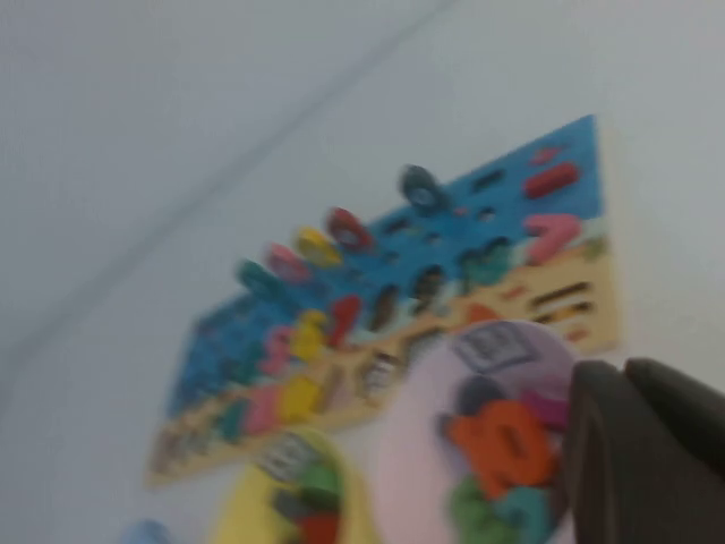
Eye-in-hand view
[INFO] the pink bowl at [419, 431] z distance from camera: 32.7 centimetres.
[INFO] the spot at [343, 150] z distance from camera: 72.0 centimetres.
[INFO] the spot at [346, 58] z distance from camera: 81.4 centimetres.
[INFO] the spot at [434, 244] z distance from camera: 47.7 centimetres.
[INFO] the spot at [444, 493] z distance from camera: 31.5 centimetres.
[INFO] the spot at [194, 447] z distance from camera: 55.3 centimetres.
